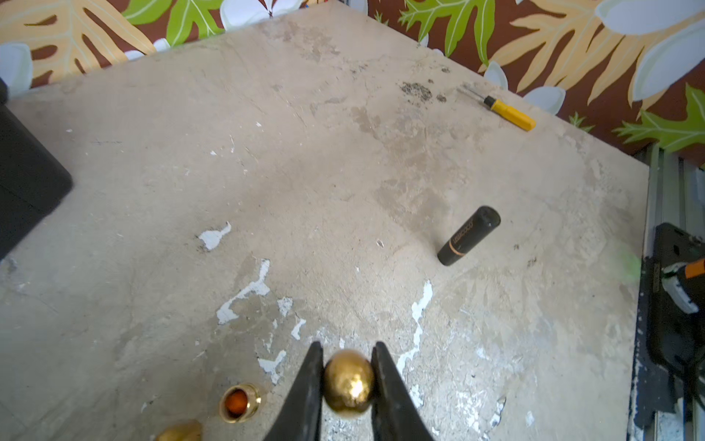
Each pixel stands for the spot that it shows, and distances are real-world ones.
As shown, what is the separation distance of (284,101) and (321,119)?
65mm

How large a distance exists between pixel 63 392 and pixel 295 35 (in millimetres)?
553

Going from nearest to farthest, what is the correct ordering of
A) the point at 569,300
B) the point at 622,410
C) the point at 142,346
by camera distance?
the point at 142,346
the point at 622,410
the point at 569,300

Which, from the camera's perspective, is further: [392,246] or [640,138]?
[640,138]

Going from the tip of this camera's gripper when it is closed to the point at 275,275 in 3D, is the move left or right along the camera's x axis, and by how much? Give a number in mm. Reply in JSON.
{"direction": "left", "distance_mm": 71}

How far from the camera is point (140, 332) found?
19.7cm

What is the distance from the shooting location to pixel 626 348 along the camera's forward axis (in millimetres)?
243

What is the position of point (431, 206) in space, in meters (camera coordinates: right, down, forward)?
(0.100, -0.012, 0.303)

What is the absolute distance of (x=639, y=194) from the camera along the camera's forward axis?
0.369 metres

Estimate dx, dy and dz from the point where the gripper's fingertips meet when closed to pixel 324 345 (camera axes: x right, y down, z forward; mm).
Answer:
(-22, 52, 114)

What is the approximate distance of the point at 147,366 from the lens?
0.186m

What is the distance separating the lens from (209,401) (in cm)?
18.1

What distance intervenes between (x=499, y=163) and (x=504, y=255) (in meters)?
0.148

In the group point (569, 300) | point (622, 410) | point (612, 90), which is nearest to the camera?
point (622, 410)

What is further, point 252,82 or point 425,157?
point 252,82

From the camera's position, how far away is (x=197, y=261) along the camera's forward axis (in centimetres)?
23.2

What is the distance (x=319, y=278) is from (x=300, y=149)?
168 millimetres

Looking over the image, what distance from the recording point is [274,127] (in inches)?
13.39

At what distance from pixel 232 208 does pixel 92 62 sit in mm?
360

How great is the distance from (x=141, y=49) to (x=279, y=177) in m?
0.362

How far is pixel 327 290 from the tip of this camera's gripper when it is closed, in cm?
14.1

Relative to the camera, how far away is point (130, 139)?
29.6cm

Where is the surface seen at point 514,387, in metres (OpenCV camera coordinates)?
(0.141, 0.137, 0.212)

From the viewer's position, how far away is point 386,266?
0.254 m

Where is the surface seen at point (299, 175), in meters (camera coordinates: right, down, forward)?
(-0.062, -0.047, 0.301)

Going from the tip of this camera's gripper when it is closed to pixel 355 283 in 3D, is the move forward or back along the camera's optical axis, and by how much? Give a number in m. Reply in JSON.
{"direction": "forward", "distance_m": 0.146}

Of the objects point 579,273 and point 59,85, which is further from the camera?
point 59,85
